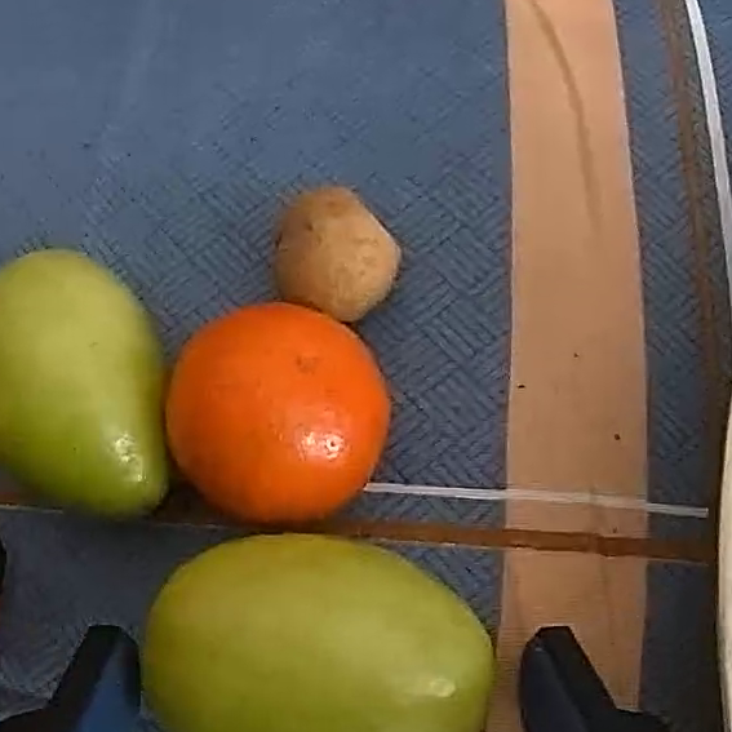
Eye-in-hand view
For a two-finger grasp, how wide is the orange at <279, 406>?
35 millimetres

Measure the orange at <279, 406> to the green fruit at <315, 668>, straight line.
Roughly 40 millimetres.

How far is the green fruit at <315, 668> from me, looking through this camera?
Roughly 100 millimetres from the viewpoint.

